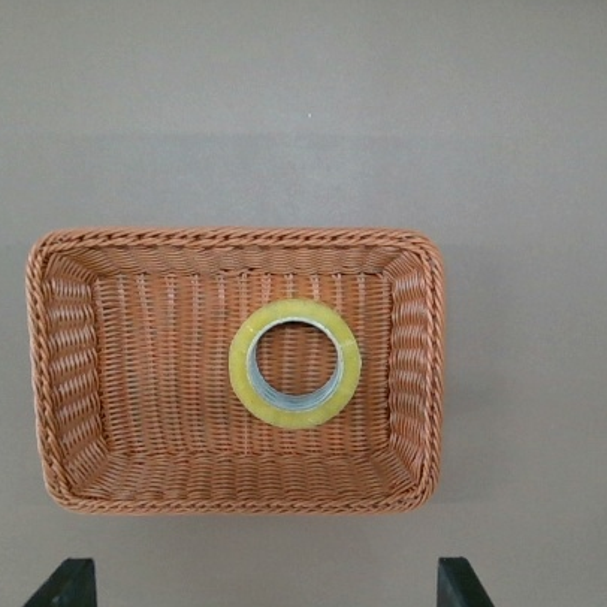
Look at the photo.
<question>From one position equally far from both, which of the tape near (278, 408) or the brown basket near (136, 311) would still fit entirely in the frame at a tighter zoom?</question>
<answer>the tape</answer>
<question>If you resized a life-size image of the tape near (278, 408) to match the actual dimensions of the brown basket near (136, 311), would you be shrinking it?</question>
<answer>no</answer>
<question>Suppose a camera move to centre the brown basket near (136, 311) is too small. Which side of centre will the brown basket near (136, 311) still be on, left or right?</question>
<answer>left</answer>
